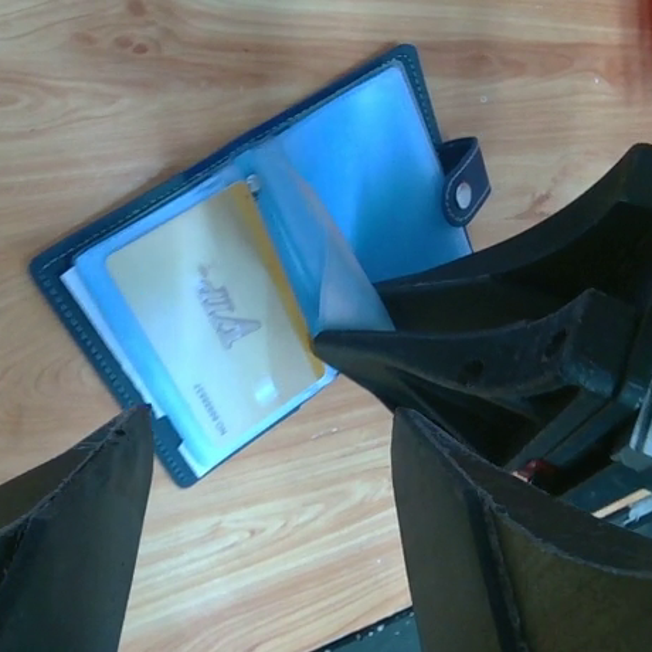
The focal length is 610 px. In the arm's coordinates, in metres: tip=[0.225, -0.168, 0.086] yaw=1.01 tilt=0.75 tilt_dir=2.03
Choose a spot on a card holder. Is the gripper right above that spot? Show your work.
Card holder: pixel (346, 169)
Where the gripper would land: (174, 342)
Error right in the image: about 0.064 m
Error up in the image: about 0.060 m
Image right, in the arm's axes = (cos(yaw), sin(yaw)) = (cos(1.01), sin(1.01)) = (0.532, 0.847)
Image up, in the arm's axes = (-sin(yaw), cos(yaw)) = (-0.847, 0.532)
Move = error right * image right + error up * image up = 0.064 * (0.532, 0.847) + 0.060 * (-0.847, 0.532) = (-0.017, 0.086) m
Target = tip + move = (0.225, -0.168) + (-0.017, 0.086) = (0.208, -0.082) m
Length of the move = sqrt((-0.017)^2 + 0.086^2) = 0.088 m
Lined up (within 0.02 m)? 0.088 >= 0.02, so no
